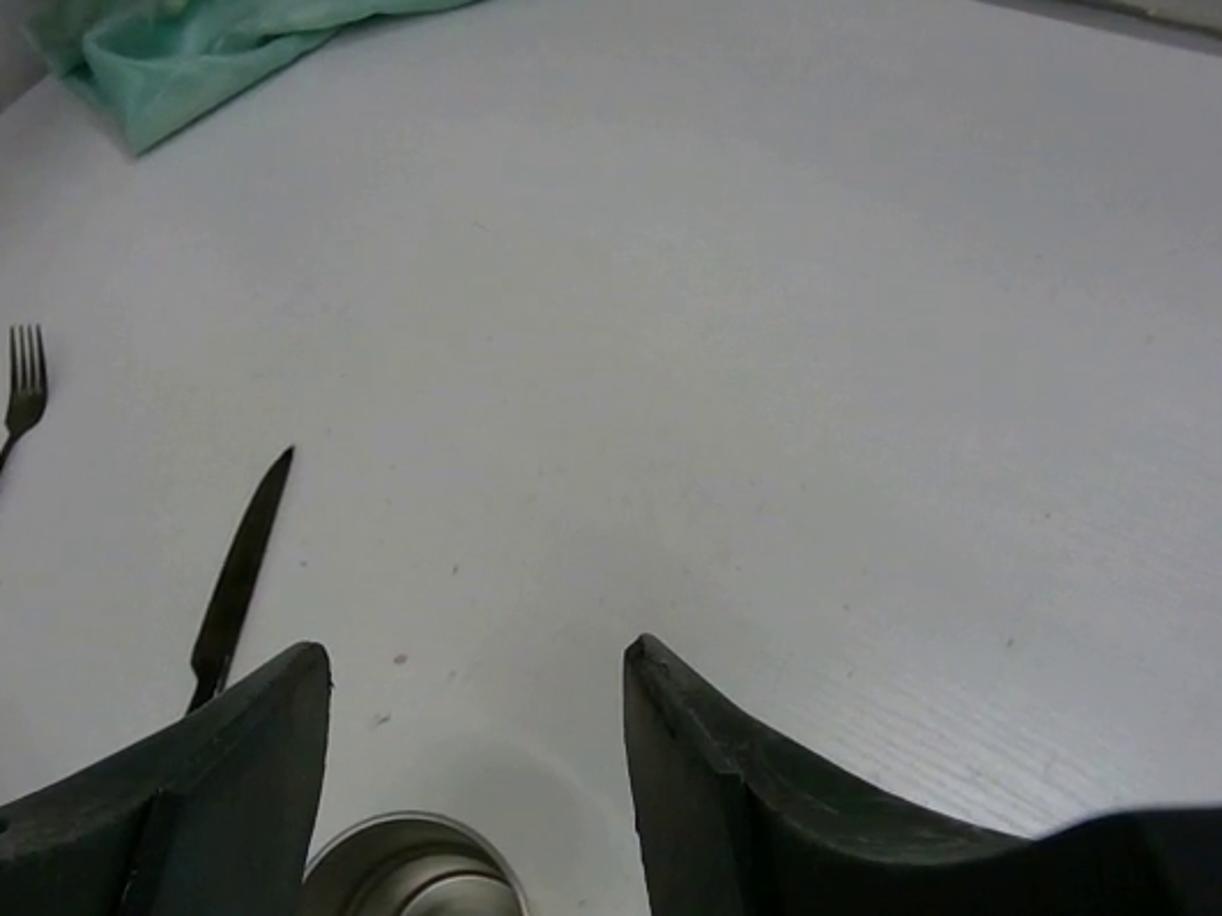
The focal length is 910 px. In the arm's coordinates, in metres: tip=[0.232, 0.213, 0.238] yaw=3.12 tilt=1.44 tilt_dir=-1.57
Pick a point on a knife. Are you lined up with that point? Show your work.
Knife: at (217, 638)
Where the gripper would land if lowered straight down: (610, 902)
Error right in the image ≈ -0.168 m
Error up in the image ≈ 0.117 m
Image right, in the arm's axes = (cos(yaw), sin(yaw)) = (cos(3.12), sin(3.12)) = (-1.000, 0.022)
Image up, in the arm's axes = (-sin(yaw), cos(yaw)) = (-0.022, -1.000)
Move = error right * image right + error up * image up = -0.168 * (-1.000, 0.022) + 0.117 * (-0.022, -1.000) = (0.165, -0.121) m
Target = tip + move = (0.232, 0.213) + (0.165, -0.121) = (0.397, 0.092) m
Length of the move = sqrt(0.165^2 + (-0.121)^2) = 0.205 m
Lined up (within 0.02 m)? 0.205 >= 0.02, so no
